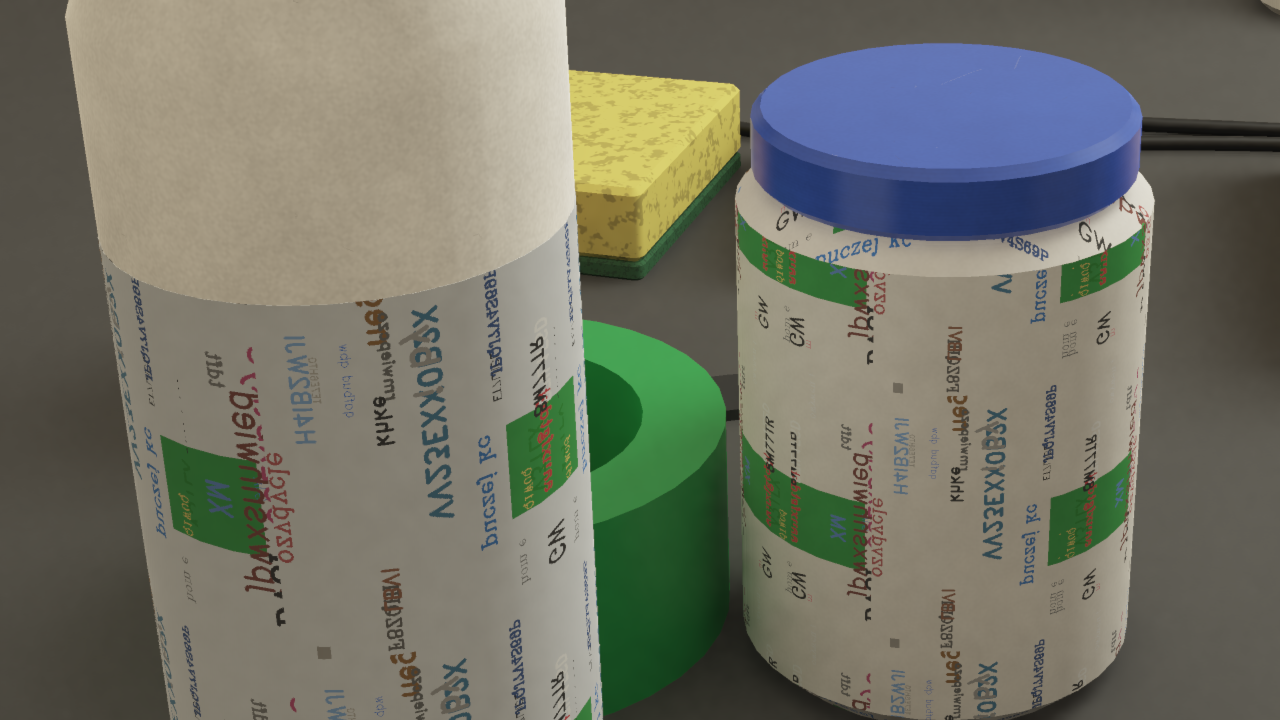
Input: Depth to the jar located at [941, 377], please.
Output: About 450 millimetres
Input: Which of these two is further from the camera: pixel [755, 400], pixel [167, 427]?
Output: Pixel [755, 400]
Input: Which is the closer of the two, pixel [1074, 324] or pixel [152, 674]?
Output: Pixel [1074, 324]
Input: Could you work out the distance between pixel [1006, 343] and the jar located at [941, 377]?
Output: About 14 millimetres
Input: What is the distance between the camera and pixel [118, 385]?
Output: About 657 millimetres
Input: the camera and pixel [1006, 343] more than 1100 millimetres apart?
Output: No
